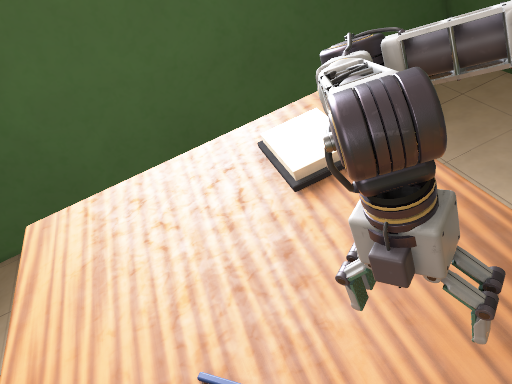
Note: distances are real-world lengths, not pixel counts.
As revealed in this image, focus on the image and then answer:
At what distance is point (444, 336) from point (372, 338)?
0.103m

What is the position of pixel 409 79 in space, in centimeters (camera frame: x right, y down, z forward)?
(10.9, -8.0, 32.6)

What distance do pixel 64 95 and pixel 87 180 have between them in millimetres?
511

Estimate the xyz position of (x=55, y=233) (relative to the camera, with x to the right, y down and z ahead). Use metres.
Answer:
(-0.544, 0.113, 1.243)

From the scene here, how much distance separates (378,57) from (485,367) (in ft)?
1.502

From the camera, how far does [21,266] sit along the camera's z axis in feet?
3.833

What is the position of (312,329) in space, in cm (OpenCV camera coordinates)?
(9.2, 22.5, 74.9)

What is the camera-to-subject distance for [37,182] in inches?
100.81

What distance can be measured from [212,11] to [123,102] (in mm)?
683

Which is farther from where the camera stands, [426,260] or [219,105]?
[219,105]

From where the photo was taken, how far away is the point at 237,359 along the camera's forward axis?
74.9cm

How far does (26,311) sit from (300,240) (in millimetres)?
631

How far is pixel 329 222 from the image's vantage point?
3.071ft

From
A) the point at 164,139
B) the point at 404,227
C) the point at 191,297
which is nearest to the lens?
the point at 404,227

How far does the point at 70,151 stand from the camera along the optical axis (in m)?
2.536

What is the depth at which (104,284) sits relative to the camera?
1007 mm

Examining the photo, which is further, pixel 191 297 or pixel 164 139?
pixel 164 139

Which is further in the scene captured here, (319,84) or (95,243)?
(95,243)

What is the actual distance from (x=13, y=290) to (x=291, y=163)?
2.059 meters

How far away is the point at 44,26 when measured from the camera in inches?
86.70

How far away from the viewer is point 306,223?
3.135 feet

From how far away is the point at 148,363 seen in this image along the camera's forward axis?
800mm

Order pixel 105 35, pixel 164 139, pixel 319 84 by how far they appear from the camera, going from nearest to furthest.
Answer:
pixel 319 84 < pixel 105 35 < pixel 164 139
